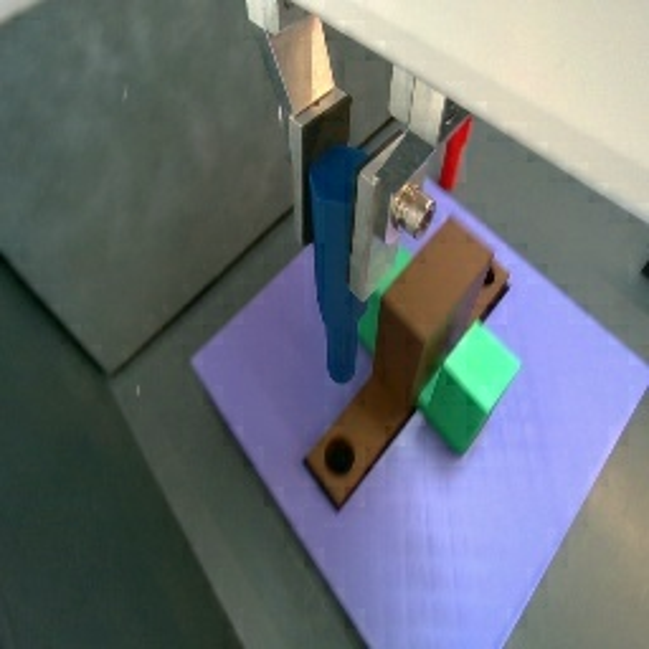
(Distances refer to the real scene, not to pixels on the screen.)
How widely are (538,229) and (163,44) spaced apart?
0.370 m

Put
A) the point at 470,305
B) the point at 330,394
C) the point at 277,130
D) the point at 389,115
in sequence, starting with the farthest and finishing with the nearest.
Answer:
the point at 389,115
the point at 277,130
the point at 330,394
the point at 470,305

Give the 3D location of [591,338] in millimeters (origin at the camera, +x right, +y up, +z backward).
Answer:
(194, -6, -277)

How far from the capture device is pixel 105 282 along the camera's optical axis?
334 mm

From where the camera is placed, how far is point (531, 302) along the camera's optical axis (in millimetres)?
292

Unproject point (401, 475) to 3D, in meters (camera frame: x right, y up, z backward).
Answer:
(0.053, -0.069, -0.247)

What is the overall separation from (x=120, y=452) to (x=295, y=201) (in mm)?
227

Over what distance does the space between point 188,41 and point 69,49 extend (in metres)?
0.093

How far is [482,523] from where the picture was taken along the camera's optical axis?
0.765 feet

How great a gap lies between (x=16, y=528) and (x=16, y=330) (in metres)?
0.137

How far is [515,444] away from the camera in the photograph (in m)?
0.251

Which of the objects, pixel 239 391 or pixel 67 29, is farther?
pixel 67 29

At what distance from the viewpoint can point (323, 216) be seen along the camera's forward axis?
0.130m

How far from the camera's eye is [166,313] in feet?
1.181

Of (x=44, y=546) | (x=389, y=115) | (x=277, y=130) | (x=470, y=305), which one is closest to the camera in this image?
(x=44, y=546)

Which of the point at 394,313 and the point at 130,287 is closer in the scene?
the point at 394,313

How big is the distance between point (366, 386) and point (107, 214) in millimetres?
240

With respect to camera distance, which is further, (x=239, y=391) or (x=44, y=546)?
(x=239, y=391)

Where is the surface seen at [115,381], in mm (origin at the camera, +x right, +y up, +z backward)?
(-176, -36, -345)

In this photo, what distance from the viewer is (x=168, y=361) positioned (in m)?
0.351

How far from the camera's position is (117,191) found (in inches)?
13.06

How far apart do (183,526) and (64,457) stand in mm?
94

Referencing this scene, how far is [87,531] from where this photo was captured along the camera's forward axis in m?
0.214
